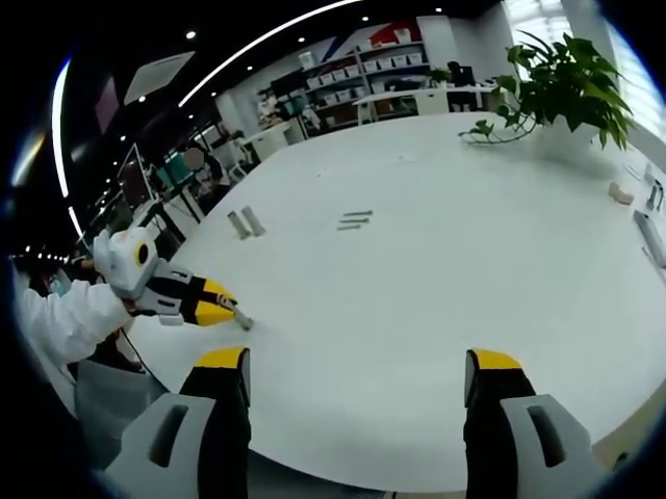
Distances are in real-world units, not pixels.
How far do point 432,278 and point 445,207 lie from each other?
14.4 centimetres

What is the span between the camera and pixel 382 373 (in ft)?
0.59

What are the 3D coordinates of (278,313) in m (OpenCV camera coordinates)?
(-0.088, 0.076, 0.270)

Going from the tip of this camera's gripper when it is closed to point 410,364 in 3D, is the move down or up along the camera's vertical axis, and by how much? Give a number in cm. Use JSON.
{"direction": "down", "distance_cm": 3.8}

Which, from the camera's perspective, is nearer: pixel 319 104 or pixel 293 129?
pixel 293 129

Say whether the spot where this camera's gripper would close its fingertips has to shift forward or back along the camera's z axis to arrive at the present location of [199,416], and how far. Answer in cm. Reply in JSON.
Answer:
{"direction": "back", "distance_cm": 8.0}

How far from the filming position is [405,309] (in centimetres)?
22.2

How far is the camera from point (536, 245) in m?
0.21

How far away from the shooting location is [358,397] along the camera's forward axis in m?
0.17

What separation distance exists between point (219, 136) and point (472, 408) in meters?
6.75

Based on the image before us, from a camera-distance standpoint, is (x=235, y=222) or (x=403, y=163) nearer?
(x=235, y=222)

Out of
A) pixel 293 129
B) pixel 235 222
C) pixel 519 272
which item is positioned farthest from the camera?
pixel 293 129

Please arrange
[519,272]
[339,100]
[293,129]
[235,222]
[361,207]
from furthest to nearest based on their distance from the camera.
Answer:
1. [339,100]
2. [293,129]
3. [235,222]
4. [361,207]
5. [519,272]

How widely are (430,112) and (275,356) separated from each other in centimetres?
291.4

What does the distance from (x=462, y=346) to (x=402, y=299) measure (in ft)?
0.28

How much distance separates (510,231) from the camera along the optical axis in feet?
0.80

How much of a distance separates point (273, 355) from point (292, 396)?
0.06m

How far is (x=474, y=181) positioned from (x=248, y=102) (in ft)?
20.76

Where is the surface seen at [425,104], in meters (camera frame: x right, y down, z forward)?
(0.954, -1.834, 2.119)

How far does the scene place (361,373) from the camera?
18.6 centimetres

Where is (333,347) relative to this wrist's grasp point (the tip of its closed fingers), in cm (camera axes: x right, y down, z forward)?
(-1.8, 3.4, 8.9)

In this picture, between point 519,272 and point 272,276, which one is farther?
point 272,276

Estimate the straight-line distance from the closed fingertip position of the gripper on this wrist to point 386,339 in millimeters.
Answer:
89

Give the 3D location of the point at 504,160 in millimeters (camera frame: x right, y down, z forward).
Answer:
(362, -217, 381)

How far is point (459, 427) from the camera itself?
120 mm

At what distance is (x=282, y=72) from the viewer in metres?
3.92

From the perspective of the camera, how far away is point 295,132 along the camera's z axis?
3511mm
